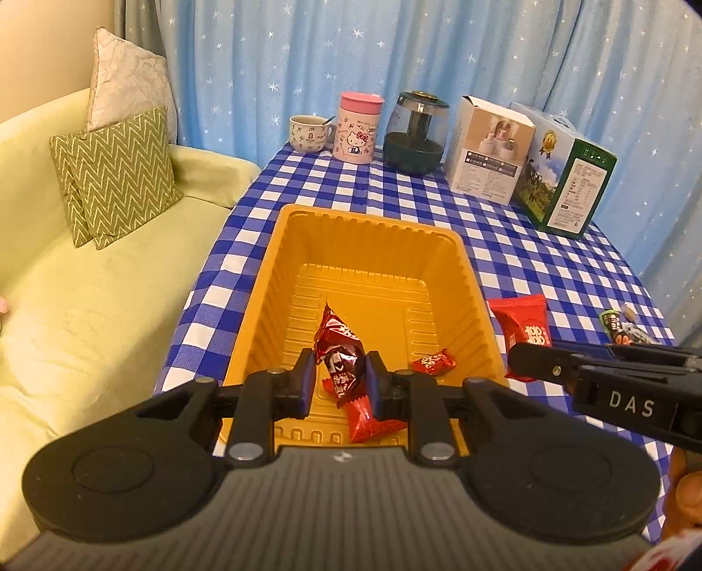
Question: Which is more close to camera, the red packet at (x=524, y=323) or the dark red candy wrapper at (x=340, y=347)? Answer in JSON.
Answer: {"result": "dark red candy wrapper"}

Question: How much distance lies between the cup at (x=307, y=132) and the dark red candy wrapper at (x=340, y=347), point to point in cm? Answer in JSON.
Answer: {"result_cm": 57.9}

Question: Who's farther from the camera here, the cup at (x=307, y=132) or pixel (x=316, y=30)? Answer in JSON.
Answer: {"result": "pixel (x=316, y=30)"}

Question: How far from the camera would you say the orange plastic tray at (x=281, y=281) is in cm? Answer in JSON.
Answer: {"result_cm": 31.7}

Question: What's the depth to the pink tumbler at (x=358, y=128) in cm? Answer in JSON.
Answer: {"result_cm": 60.8}

Question: Out of the yellow sofa at (x=88, y=308) and pixel (x=195, y=221), which one is the farther away? Answer in JSON.
Answer: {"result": "pixel (x=195, y=221)"}

Question: Quick one: depth of pixel (x=575, y=169) in cm? Answer in JSON.
Answer: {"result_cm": 46.5}

